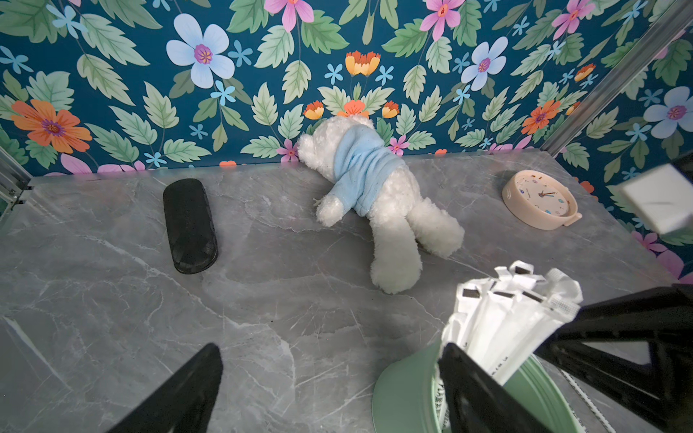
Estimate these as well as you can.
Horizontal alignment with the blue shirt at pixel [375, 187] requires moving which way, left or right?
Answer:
right
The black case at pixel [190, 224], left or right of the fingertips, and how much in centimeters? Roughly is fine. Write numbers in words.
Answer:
left by twenty-one centimetres
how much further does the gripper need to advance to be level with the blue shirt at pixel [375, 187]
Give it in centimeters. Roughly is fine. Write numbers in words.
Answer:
twenty-eight centimetres
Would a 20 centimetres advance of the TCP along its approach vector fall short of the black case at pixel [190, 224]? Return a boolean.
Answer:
true
